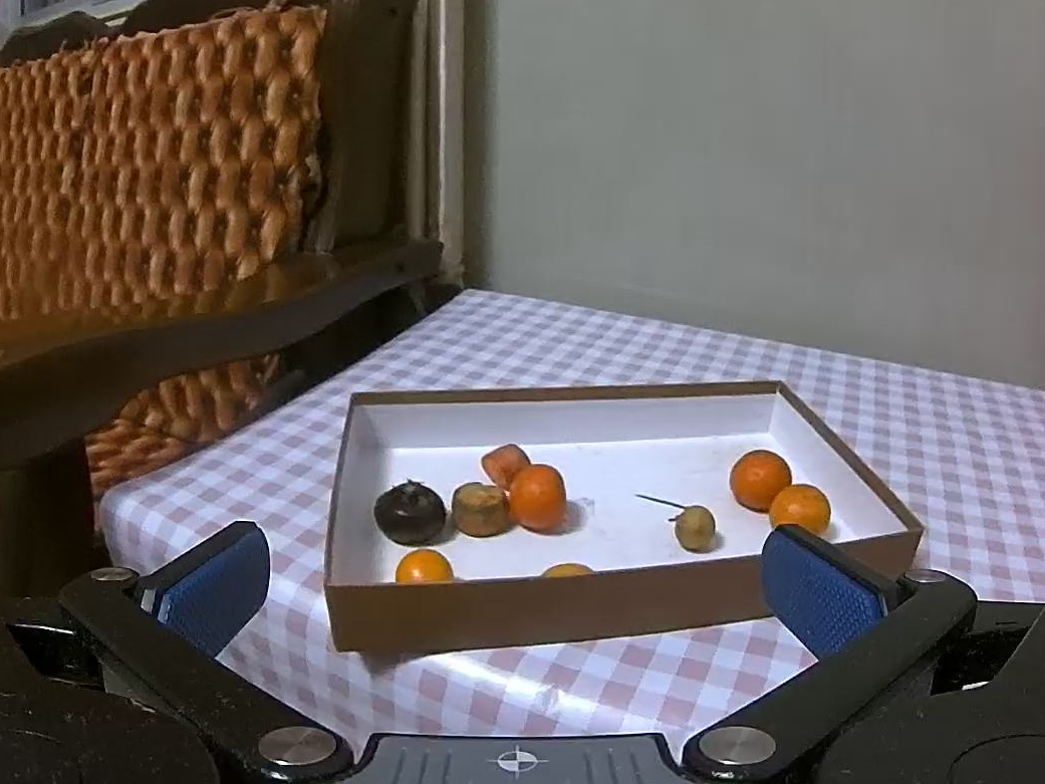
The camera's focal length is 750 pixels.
In reality, the dark round fruit at (409, 513) is 0.041 metres wide.
From the camera's viewpoint, the farther of the shallow brown box at (666, 441) and the dark round fruit at (409, 513) is the shallow brown box.
